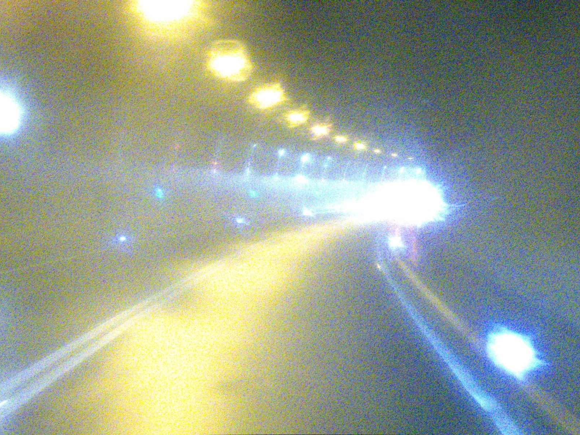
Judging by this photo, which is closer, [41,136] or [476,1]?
[476,1]

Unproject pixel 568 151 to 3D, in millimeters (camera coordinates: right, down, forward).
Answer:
(3415, -806, 15197)

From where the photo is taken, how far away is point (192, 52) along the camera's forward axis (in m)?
31.5

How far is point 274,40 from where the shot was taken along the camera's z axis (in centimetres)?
2903

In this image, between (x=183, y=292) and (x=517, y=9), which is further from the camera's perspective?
(x=183, y=292)

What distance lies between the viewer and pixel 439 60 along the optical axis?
29.4 meters

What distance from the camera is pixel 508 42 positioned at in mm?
18672

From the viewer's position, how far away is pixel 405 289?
67.2 feet

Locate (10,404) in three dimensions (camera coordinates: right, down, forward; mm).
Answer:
(-1952, 1300, 8704)

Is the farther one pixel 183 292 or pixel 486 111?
pixel 486 111

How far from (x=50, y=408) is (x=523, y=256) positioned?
10472mm

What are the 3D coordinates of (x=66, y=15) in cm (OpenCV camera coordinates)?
(-437, -391, 2426)

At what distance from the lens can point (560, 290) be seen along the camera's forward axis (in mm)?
14696

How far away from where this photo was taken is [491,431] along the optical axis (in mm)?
8332

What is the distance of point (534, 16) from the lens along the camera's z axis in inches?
629

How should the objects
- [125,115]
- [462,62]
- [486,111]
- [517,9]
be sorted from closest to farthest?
[517,9] → [486,111] → [462,62] → [125,115]

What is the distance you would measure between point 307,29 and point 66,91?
813 cm

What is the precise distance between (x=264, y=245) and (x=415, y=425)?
2710cm

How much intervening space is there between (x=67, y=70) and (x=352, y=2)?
10.9 meters

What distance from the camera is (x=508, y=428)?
8257 mm

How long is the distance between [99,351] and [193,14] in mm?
14020

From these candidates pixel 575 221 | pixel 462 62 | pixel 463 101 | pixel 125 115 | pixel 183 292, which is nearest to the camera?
pixel 575 221

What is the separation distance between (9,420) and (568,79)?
346 inches
